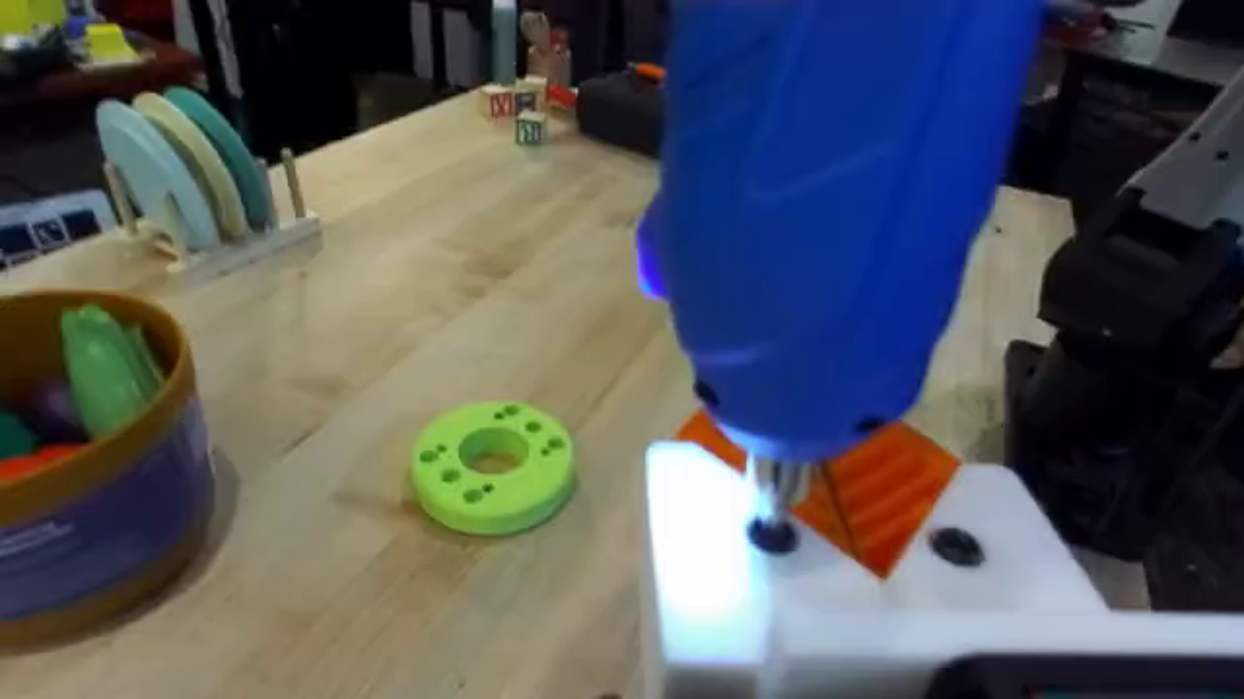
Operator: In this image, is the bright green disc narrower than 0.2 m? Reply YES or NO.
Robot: YES
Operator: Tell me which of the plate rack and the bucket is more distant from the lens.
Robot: the plate rack
